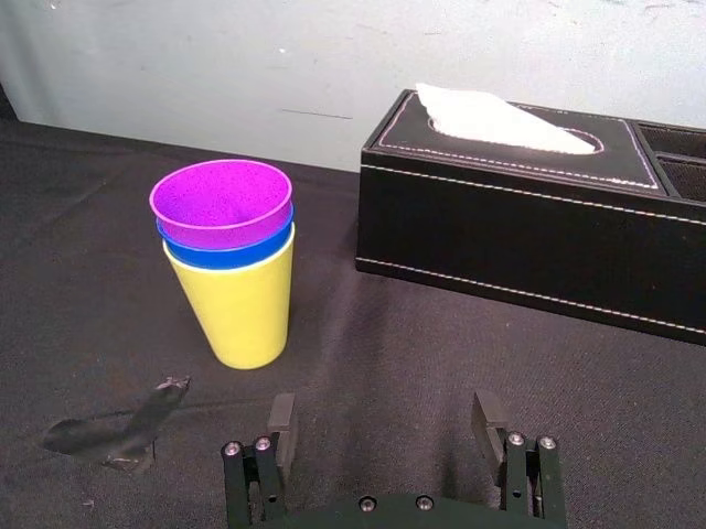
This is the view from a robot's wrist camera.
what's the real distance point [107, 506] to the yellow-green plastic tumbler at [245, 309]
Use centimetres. 10 cm
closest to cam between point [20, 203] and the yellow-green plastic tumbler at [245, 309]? the yellow-green plastic tumbler at [245, 309]
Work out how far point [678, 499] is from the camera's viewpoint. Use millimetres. 201 mm
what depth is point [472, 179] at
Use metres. 0.25 m
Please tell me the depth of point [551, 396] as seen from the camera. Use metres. 0.24 m
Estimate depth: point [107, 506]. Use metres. 0.19 m
